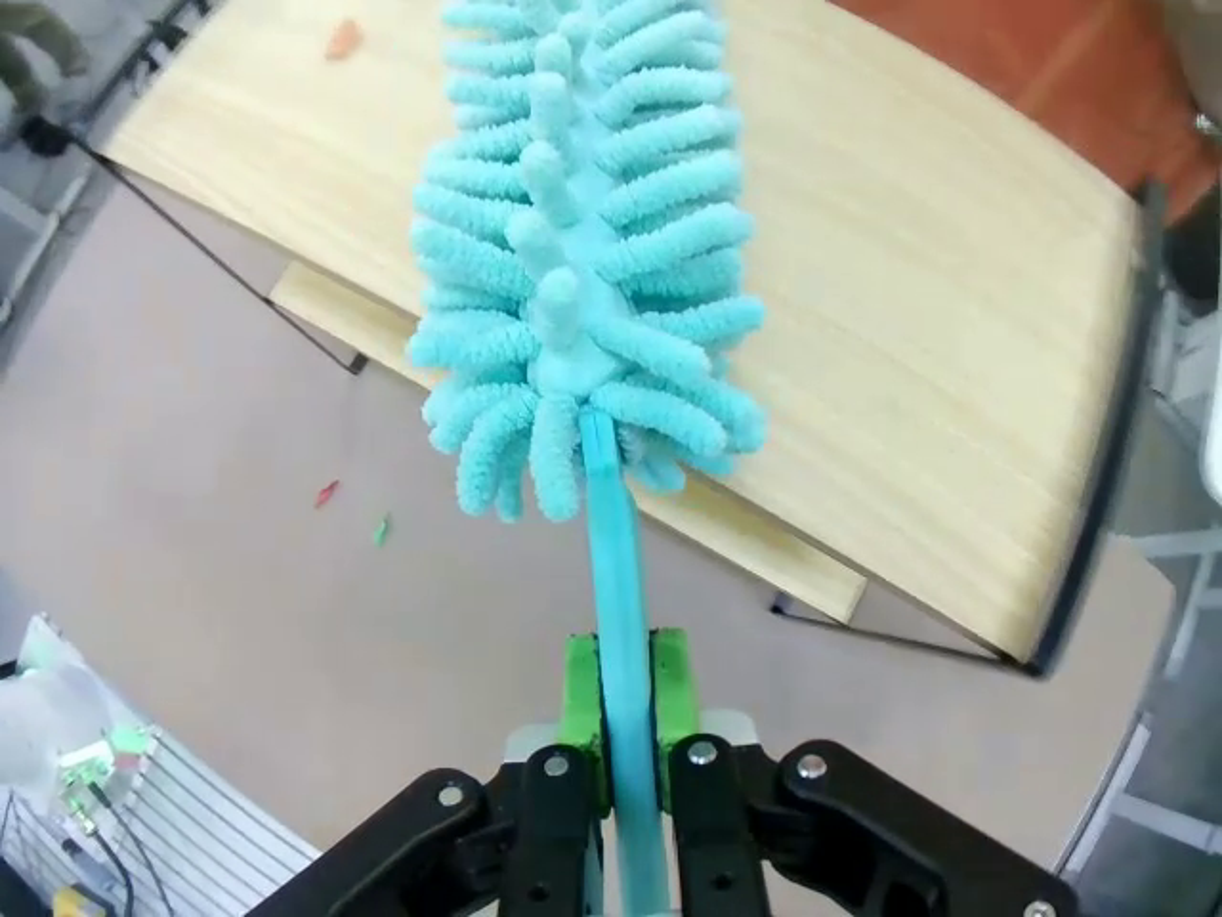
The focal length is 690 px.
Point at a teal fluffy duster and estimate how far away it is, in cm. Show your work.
Position in the image: (579, 230)
Opposite edges: (421, 261), (740, 256)
Apparent span = √((740 − 421)² + (261 − 256)²) = 319 px
Physical span ≈ 7.0 cm
Distance from the camera = focal length × physical span ÷ apparent span = 690 × 7.0 ÷ 319 = 15.1 cm
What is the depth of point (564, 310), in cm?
13.0
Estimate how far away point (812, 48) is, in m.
0.204
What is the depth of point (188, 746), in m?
0.494
